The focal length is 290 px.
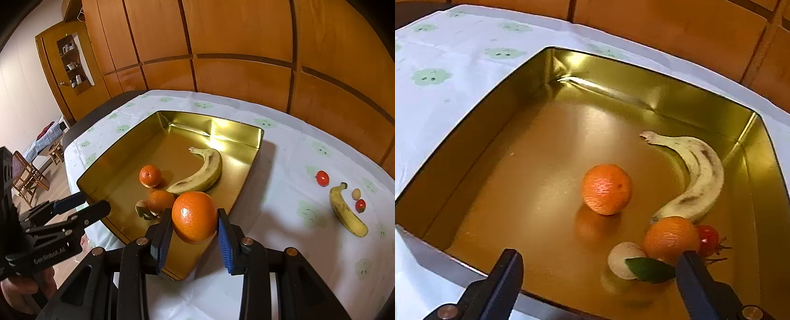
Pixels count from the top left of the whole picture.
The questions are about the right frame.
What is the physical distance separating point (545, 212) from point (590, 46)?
0.338 metres

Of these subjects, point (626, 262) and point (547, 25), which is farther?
point (547, 25)

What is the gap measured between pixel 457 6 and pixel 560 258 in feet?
2.193

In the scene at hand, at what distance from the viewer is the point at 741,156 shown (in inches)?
12.78

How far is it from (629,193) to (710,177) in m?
0.083

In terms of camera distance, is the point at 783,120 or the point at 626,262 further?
the point at 783,120

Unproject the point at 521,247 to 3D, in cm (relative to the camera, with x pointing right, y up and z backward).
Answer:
(-5.2, -6.3, -20.0)

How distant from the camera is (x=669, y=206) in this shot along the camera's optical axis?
8.76 inches

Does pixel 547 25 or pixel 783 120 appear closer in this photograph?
pixel 783 120

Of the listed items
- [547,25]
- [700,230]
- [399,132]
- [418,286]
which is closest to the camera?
[418,286]

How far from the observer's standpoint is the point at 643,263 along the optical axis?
0.177 m

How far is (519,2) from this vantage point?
586mm

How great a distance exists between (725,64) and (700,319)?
1.742ft

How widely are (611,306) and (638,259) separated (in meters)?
0.040

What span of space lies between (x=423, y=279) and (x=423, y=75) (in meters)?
0.299

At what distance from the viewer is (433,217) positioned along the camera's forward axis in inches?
7.68

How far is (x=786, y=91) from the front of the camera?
47.1 centimetres

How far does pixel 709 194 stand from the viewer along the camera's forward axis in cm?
23.2

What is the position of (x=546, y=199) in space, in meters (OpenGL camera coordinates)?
(-0.038, -0.032, -0.235)

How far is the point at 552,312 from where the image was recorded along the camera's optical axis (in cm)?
13.5

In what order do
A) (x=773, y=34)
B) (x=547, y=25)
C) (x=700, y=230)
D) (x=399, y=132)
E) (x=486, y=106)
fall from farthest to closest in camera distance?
(x=547, y=25) → (x=773, y=34) → (x=399, y=132) → (x=486, y=106) → (x=700, y=230)

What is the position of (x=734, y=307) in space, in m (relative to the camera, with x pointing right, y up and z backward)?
(0.044, -0.045, -0.073)

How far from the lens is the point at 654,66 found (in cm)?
46.1
